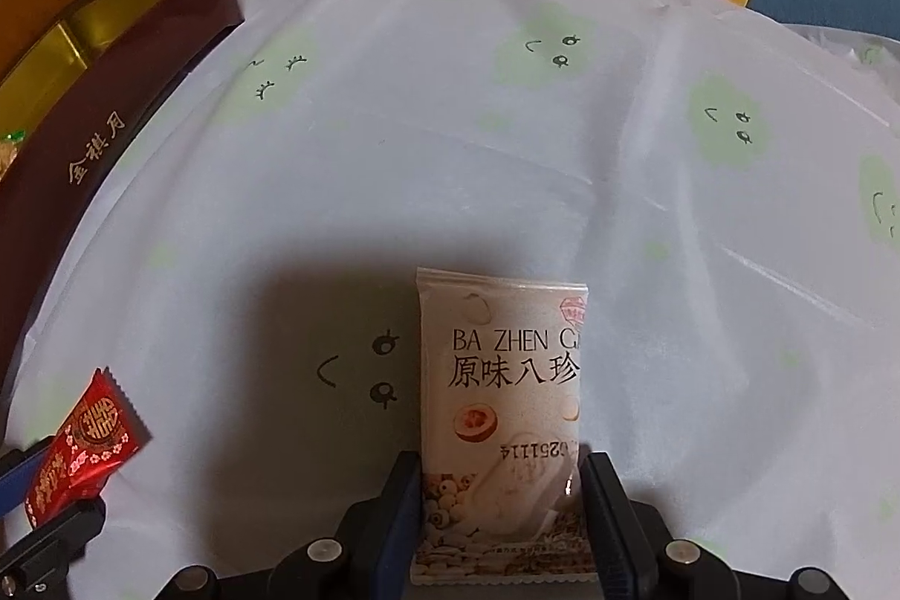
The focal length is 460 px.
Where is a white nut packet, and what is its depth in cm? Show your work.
Location: (502, 368)
Edge pixels: (421, 426), (577, 426)
Size in pixels = 577 - 421 = 156 px
True size ≈ 3.8 cm
Depth = focal length * true size / size in pixels = 460 * 3.8 / 156 = 11.2 cm
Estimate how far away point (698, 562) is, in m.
0.07
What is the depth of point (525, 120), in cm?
15.9
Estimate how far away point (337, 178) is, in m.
0.15
